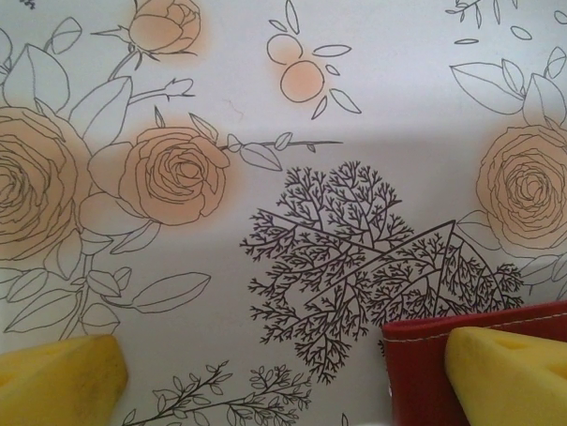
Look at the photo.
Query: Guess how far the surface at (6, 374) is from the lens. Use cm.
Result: 7.2 cm.
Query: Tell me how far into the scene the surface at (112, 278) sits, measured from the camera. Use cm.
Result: 9.3 cm.
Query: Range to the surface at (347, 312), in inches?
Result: 4.0 in.
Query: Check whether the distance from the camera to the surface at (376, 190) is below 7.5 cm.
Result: No.
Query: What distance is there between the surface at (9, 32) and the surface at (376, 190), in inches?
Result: 4.1 in.
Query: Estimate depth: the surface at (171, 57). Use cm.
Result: 9.6 cm.
